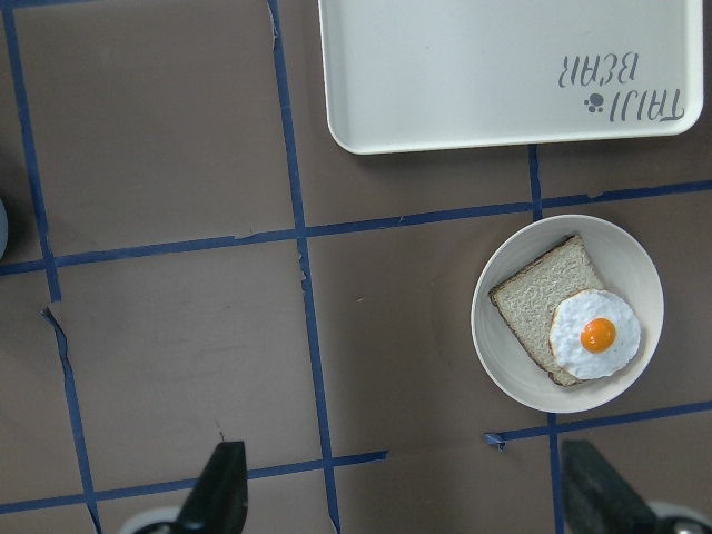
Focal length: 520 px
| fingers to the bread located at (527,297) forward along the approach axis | 14.0 inches |
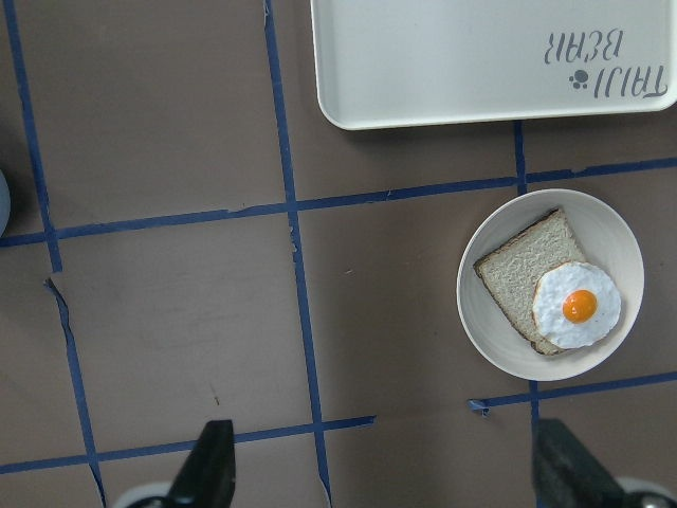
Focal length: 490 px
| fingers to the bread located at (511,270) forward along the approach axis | 13.7 inches |
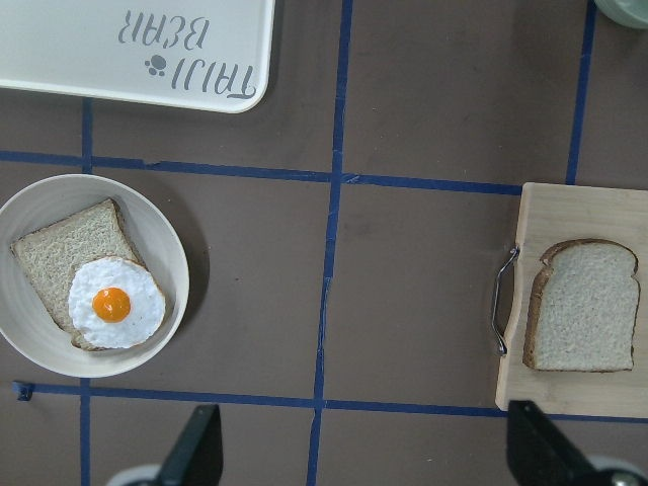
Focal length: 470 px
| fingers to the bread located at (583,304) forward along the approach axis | 12.1 inches |
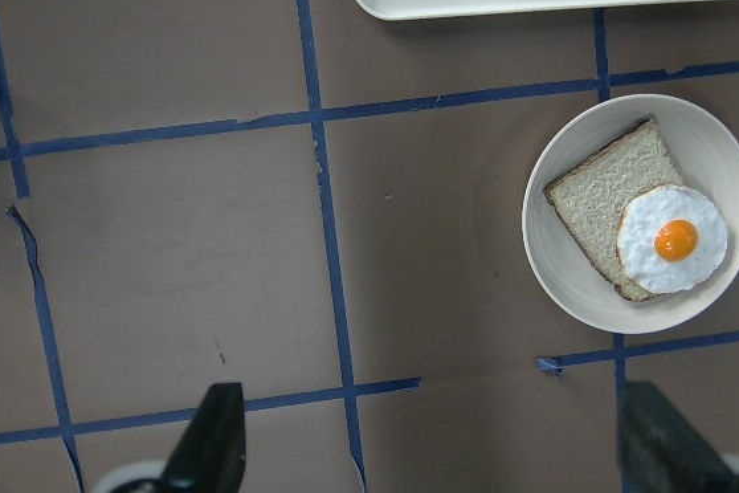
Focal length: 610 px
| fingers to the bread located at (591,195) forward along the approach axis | 13.7 inches |
